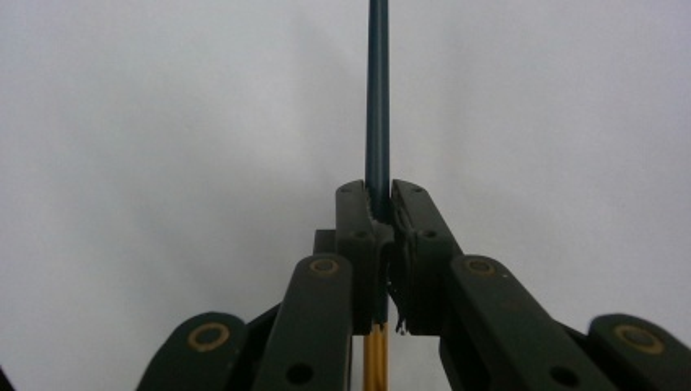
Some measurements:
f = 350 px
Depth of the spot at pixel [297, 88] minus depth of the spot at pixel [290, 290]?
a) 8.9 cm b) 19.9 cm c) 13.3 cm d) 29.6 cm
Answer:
a
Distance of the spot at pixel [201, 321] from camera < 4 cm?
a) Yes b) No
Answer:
b
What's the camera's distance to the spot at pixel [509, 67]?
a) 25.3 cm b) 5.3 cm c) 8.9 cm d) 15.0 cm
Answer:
d
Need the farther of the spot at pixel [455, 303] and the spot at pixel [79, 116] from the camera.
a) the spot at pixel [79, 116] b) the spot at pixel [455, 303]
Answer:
a
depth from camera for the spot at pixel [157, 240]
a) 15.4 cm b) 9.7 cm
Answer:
a
